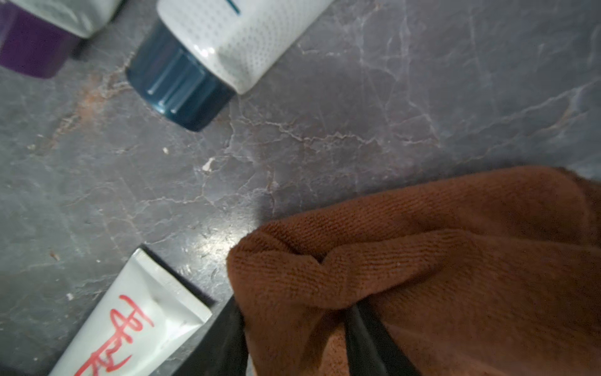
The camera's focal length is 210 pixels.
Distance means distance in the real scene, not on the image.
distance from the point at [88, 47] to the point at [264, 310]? 12.0 cm
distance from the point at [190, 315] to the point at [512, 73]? 18.2 cm
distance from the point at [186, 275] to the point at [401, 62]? 13.6 cm
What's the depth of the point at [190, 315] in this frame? 11.8 cm
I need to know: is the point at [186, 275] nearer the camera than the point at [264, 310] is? no
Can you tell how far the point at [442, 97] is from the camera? 8.4 cm
